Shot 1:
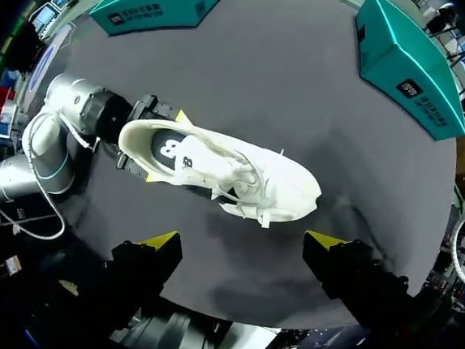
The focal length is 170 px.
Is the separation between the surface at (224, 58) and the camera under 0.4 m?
yep
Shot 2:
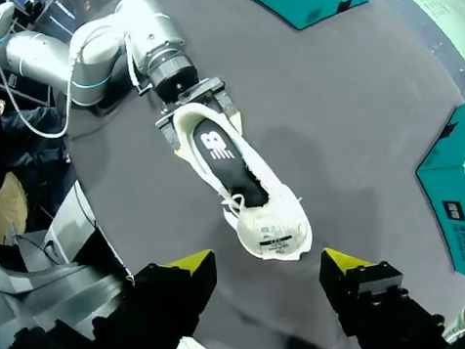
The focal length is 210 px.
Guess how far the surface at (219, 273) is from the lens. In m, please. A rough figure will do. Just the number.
0.36
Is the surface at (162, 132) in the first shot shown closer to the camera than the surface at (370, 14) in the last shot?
yep
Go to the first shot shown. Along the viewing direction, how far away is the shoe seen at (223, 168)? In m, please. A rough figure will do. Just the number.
0.19
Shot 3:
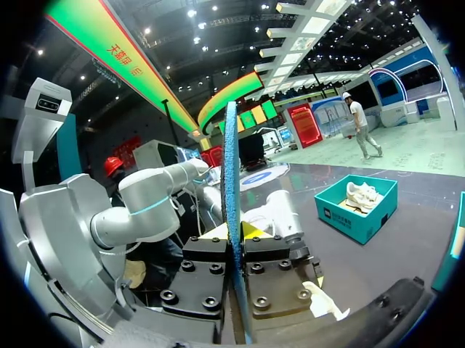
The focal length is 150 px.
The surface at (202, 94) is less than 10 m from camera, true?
yep
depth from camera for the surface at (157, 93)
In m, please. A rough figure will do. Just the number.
5.65
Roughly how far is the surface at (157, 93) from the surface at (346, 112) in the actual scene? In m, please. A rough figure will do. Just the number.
9.38
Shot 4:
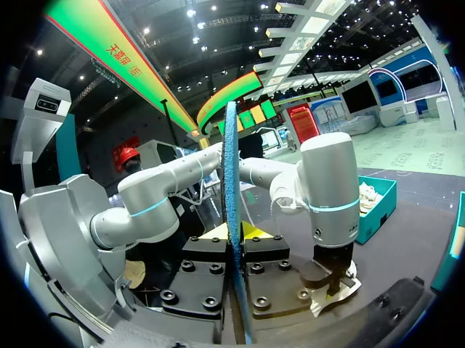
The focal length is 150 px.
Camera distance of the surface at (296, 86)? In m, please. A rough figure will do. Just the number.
8.07
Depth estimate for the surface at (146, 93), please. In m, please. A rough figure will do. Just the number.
5.25
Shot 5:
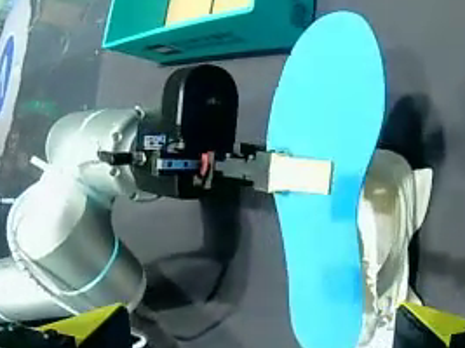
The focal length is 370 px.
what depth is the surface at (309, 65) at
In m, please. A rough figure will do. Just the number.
0.26
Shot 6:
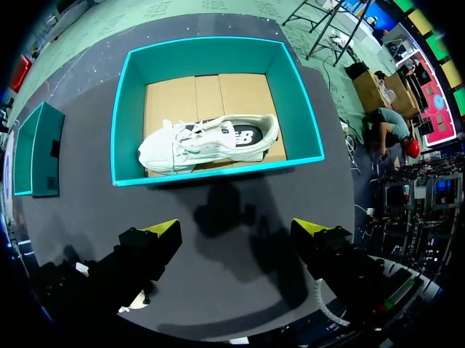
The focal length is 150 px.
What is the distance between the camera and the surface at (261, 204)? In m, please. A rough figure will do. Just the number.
0.36
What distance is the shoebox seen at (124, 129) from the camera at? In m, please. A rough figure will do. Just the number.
0.23
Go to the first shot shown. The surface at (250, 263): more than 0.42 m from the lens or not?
nope
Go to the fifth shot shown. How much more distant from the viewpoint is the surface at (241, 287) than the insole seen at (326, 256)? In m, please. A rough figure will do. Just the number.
0.34
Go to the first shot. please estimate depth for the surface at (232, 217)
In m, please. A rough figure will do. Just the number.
0.28
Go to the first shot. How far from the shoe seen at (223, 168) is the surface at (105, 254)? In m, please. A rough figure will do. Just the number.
0.39
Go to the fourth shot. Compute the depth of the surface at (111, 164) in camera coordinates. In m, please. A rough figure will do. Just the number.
5.80
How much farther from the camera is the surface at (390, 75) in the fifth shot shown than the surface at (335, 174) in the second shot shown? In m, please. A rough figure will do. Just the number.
0.09
